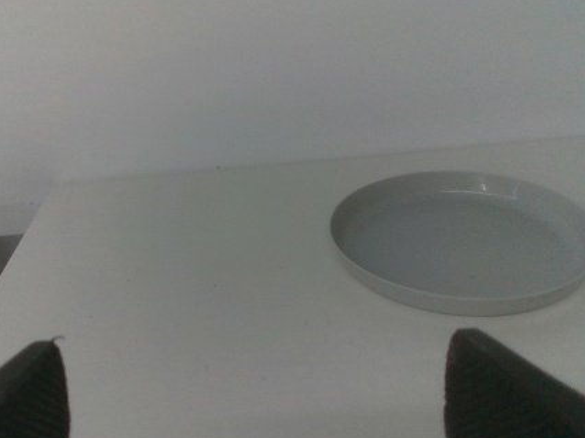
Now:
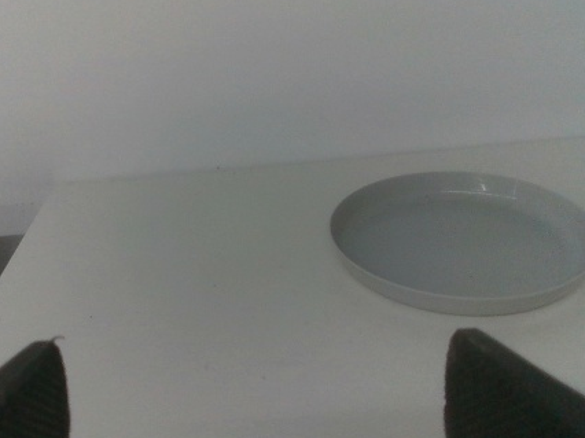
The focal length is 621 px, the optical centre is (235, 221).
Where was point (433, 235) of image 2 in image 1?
[433, 235]
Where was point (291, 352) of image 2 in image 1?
[292, 352]
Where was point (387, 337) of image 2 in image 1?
[388, 337]
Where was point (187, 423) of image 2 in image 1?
[187, 423]
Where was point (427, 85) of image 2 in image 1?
[428, 85]
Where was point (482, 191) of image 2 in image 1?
[483, 191]
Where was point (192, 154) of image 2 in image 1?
[192, 154]
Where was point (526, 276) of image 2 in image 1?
[527, 276]
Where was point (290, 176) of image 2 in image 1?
[290, 176]
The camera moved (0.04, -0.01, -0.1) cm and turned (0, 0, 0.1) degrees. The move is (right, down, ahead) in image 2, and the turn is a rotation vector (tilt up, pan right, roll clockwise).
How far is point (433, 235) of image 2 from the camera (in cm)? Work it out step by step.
Same point in image 1: (433, 235)
Lens distortion: small
Without the rotation = (433, 235) rotated by (0, 0, -0.1) degrees = (433, 235)
Parallax in x = 433 − 433 = 0 px, too small to triangulate
Estimated depth ≈ 50.0 cm
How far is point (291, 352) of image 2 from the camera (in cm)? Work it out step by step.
Same point in image 1: (292, 352)
Lens distortion: small
Without the rotation = (292, 352) rotated by (0, 0, -0.1) degrees = (292, 352)
Parallax in x = 292 − 291 = 1 px, too small to triangulate
Estimated depth ≈ 39.7 cm
